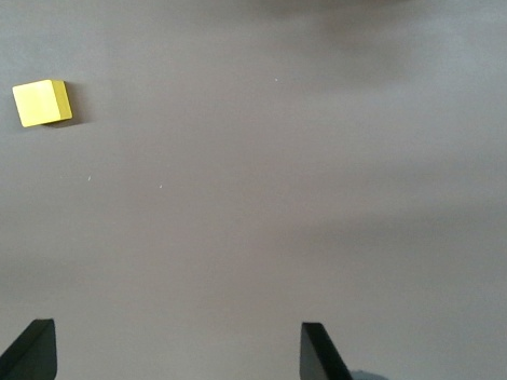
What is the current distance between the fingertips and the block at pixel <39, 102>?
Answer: ~422 mm
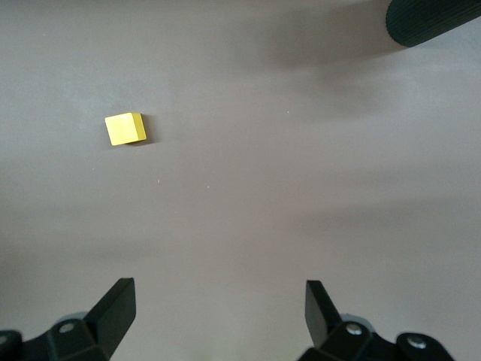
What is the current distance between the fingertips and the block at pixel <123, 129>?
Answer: ~422 mm
